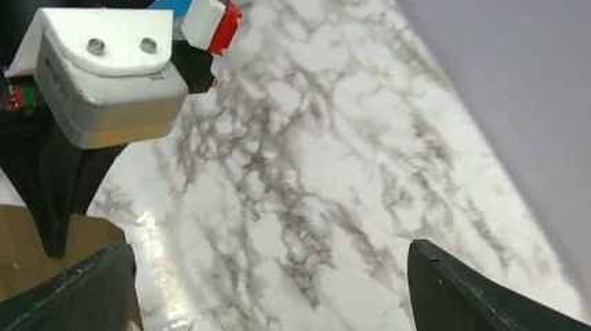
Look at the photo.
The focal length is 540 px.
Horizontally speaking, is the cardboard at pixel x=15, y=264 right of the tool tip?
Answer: No
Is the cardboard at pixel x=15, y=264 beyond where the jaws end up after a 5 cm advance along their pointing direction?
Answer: Yes
